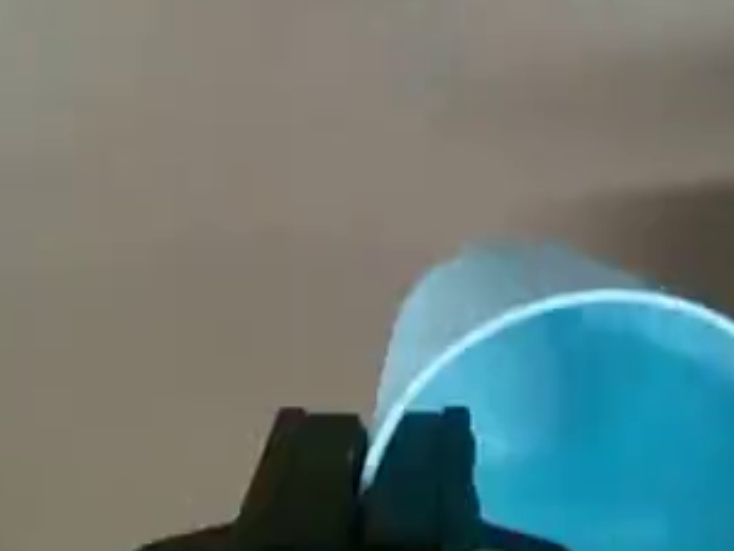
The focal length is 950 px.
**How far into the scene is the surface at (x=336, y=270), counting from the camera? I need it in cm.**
38.5 cm

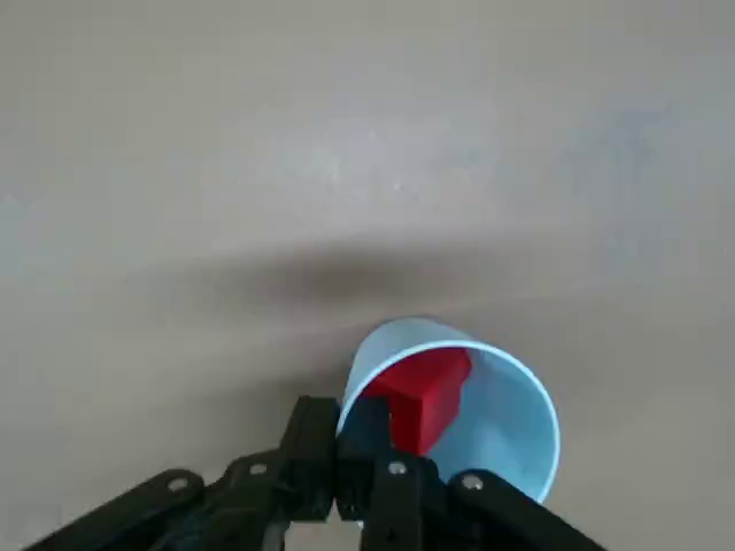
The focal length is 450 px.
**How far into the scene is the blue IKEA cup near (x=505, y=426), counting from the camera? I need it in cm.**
16.8 cm

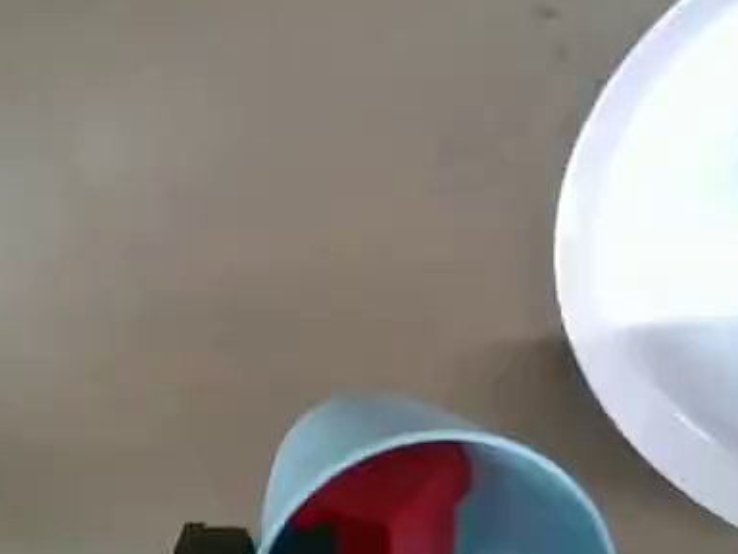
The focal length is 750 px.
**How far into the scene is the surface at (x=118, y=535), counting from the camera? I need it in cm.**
50.0 cm

